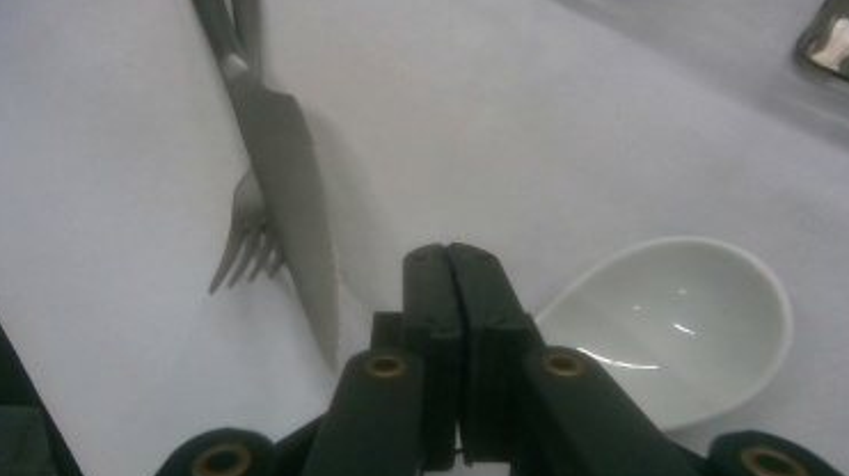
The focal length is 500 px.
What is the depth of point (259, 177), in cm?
15.1
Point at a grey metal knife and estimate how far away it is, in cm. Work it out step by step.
Location: (273, 127)
Opposite edges: (255, 172), (311, 152)
Apparent size = √((311 − 255)² + (172 − 152)²) = 59 px
Real size ≈ 1.8 cm
Depth = focal length × real size / apparent size = 500 × 1.8 / 59 = 15.3 cm
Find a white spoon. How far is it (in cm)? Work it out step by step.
Location: (676, 312)
Opposite edges: (602, 263), (763, 384)
Apparent size = √((763 − 602)² + (384 − 263)²) = 201 px
Real size ≈ 4.7 cm
Depth = focal length × real size / apparent size = 500 × 4.7 / 201 = 11.7 cm
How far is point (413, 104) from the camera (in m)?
0.178
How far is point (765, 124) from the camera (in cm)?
15.5
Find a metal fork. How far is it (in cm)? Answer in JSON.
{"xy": [252, 236], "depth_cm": 15.6}
